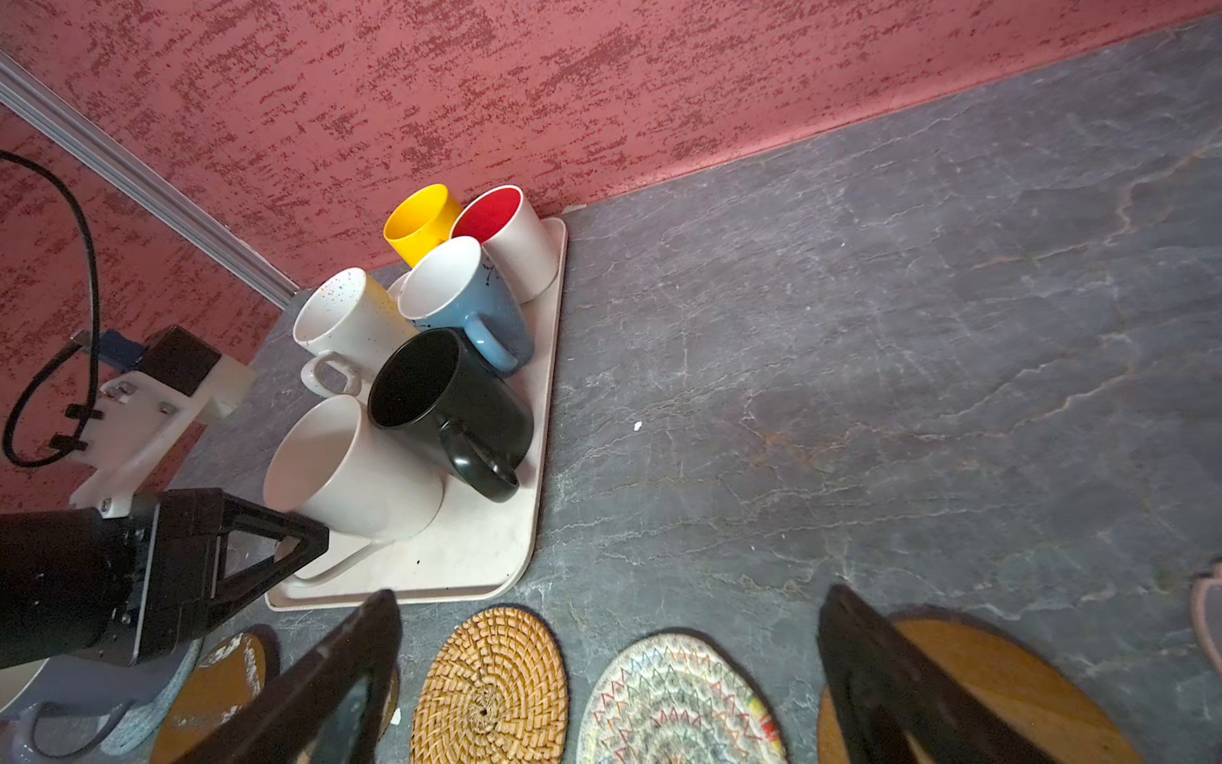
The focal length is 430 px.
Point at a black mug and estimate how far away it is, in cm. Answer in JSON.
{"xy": [449, 396], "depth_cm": 28.3}
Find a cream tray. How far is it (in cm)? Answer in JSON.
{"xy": [463, 556], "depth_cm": 32.3}
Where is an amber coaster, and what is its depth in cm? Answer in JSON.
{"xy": [991, 688], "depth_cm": 17.5}
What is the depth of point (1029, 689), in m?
0.171
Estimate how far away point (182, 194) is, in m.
0.636
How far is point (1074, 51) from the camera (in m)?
0.344
